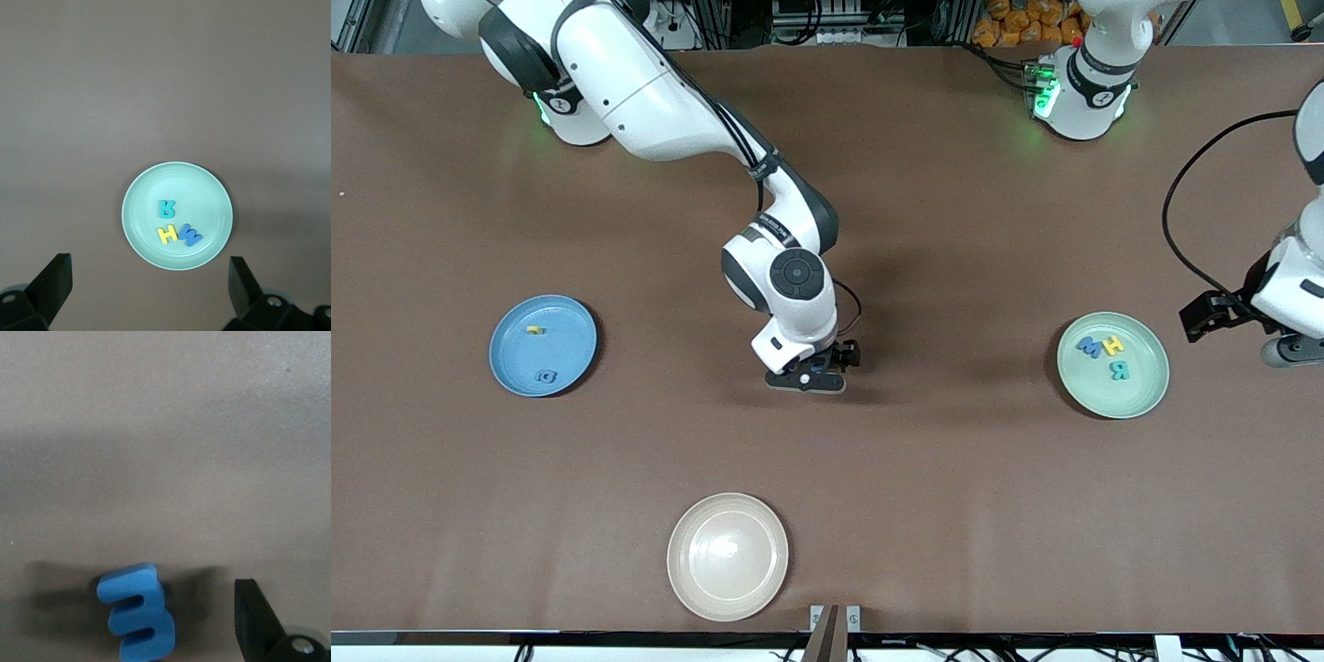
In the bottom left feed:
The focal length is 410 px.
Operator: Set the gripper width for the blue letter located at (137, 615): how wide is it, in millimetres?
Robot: 24 mm, roughly.
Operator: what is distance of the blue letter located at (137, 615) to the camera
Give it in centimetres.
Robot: Somewhere near 15.9 cm.
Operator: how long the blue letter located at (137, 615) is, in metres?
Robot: 0.038 m.
